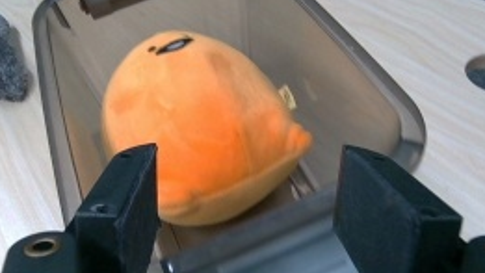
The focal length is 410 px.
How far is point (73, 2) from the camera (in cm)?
29.4
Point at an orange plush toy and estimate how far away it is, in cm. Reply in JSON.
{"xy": [192, 103], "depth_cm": 23.3}
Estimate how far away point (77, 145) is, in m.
0.212
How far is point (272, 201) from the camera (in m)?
0.304
